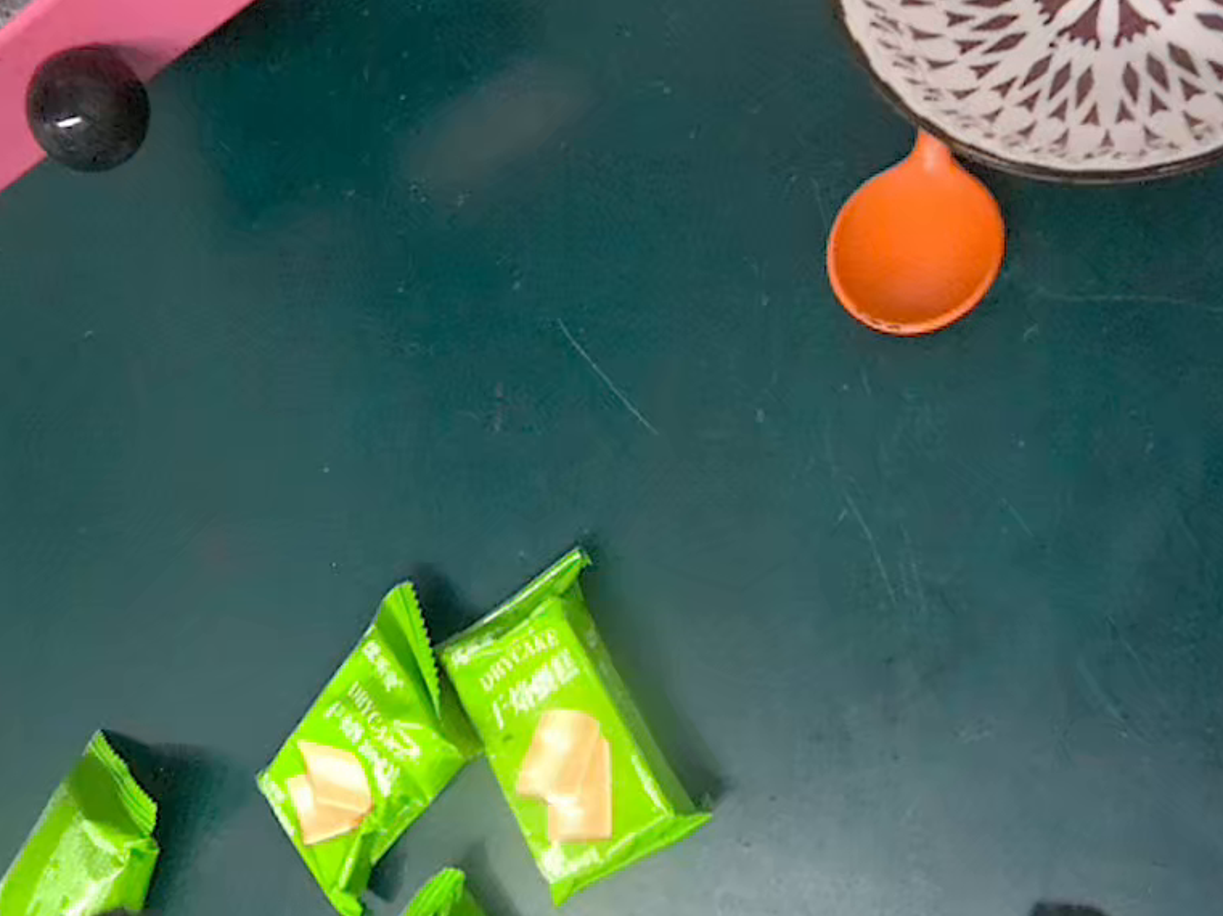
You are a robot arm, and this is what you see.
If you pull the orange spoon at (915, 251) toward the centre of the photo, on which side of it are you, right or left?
left
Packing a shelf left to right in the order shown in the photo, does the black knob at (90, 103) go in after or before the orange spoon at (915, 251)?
before
